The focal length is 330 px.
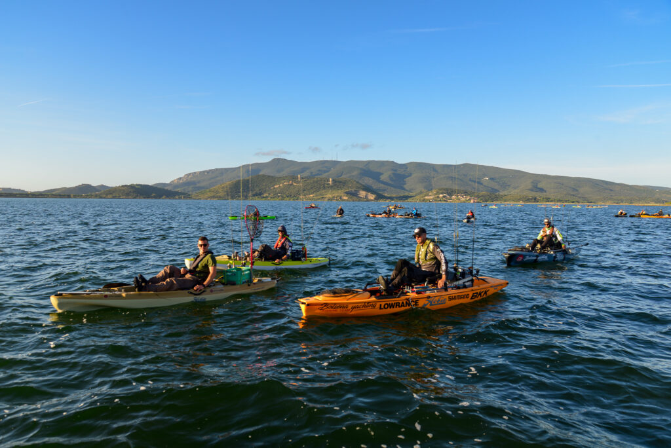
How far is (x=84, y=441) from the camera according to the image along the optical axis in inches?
228

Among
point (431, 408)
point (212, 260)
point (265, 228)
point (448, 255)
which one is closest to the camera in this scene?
point (431, 408)

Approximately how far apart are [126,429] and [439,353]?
7.82m

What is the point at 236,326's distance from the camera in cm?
1145

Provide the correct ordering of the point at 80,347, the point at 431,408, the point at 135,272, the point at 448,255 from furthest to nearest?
1. the point at 448,255
2. the point at 135,272
3. the point at 80,347
4. the point at 431,408

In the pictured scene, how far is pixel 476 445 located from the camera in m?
5.94

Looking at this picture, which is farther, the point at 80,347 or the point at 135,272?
the point at 135,272

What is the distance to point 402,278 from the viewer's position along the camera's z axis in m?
13.2

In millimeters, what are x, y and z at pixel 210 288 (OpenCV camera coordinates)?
(-5168, 2672, 13820)

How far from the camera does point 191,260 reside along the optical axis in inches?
597

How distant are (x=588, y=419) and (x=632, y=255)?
89.9 ft

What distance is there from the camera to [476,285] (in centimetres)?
1488

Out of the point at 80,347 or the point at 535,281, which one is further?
the point at 535,281

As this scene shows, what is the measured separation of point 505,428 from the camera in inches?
252

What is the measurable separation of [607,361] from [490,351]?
9.81 ft

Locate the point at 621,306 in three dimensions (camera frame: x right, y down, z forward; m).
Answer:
(12.07, 3.47, 14.09)

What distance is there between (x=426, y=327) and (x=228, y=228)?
39.7 meters

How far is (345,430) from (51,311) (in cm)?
1214

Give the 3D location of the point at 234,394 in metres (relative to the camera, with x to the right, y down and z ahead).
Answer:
(-2.23, 3.76, 7.36)

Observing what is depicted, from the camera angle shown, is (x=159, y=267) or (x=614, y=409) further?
(x=159, y=267)

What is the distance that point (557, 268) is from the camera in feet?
72.5

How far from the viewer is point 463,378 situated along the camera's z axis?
8352 mm

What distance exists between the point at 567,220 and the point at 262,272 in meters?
78.8
